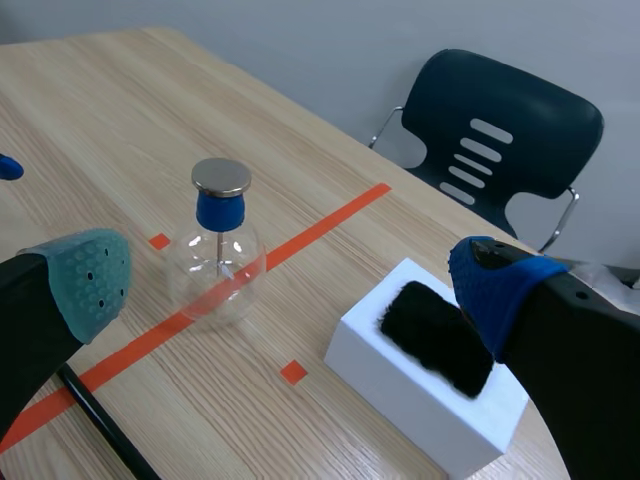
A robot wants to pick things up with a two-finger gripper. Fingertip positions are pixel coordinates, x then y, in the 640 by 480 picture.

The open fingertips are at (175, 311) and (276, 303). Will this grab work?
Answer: No

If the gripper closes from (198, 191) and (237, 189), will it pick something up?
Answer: No

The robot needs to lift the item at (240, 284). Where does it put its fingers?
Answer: [[172, 210], [267, 212]]

